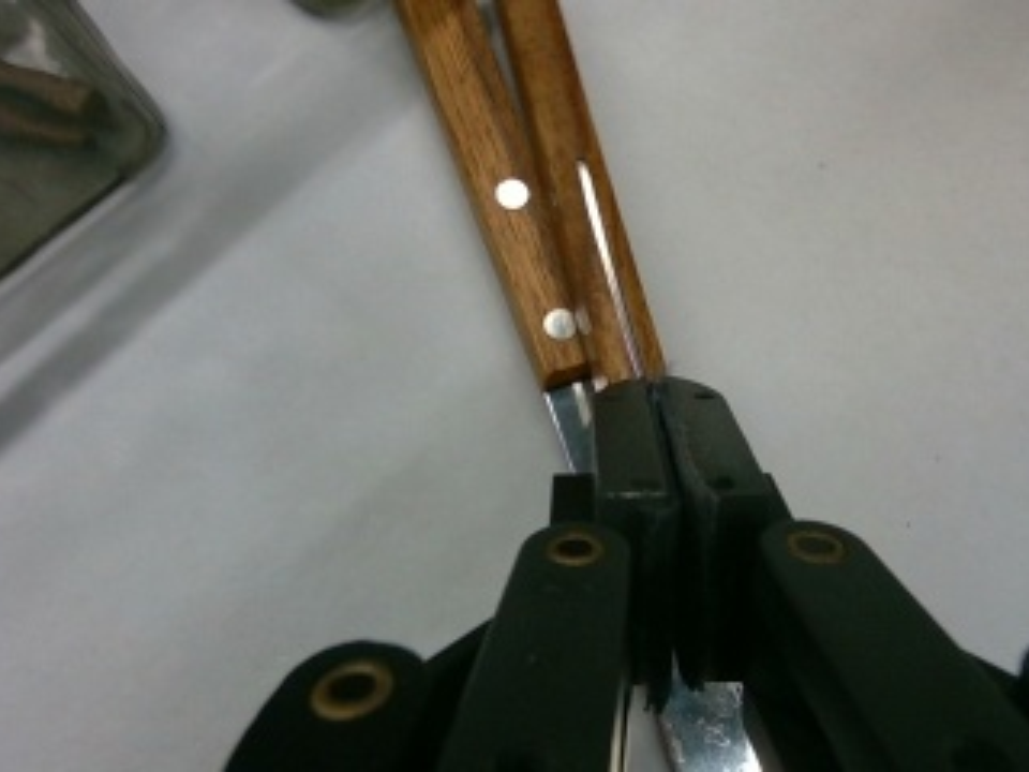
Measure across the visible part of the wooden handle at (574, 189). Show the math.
Actual size ~ 1.1 cm
Edges: (552, 196), (608, 180)
Size in pixels = sqrt((608 - 552)**2 + (196 - 180)**2) = 58 px
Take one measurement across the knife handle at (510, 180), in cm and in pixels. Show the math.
Actual size ~ 1.3 cm
Edges: (470, 196), (534, 172)
Size in pixels = sqrt((534 - 470)**2 + (196 - 172)**2) = 68 px
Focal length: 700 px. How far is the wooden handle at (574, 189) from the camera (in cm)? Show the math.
Distance = focal length * actual size / size in pixels = 700 * 1.1 / 58 = 13.3 cm
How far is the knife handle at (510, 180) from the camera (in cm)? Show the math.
Distance = focal length * actual size / size in pixels = 700 * 1.3 / 68 = 13.4 cm
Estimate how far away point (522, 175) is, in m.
0.131
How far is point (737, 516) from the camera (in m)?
0.074
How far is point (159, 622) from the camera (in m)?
0.114
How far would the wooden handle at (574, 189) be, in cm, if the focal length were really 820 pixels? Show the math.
Distance = focal length * actual size / size in pixels = 820 * 1.1 / 58 = 15.6 cm
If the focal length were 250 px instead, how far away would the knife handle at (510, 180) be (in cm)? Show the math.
Distance = focal length * actual size / size in pixels = 250 * 1.3 / 68 = 4.8 cm
